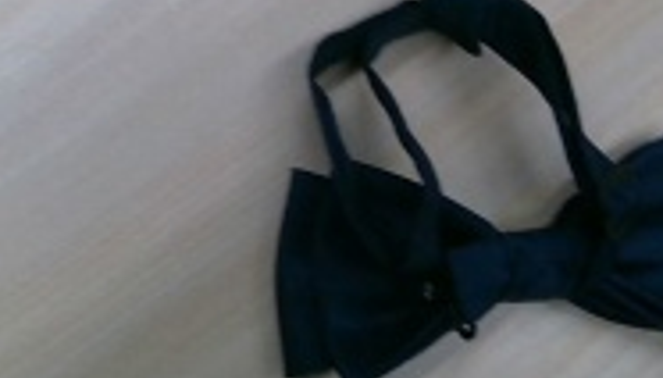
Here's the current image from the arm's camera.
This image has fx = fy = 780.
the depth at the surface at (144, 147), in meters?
around 0.191 m
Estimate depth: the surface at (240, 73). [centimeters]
around 19.6 cm
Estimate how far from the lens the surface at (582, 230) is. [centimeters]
around 19.1 cm
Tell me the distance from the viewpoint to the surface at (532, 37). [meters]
around 0.187 m
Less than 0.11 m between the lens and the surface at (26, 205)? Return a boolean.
false
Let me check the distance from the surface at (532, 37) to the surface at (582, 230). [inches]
around 1.9 in
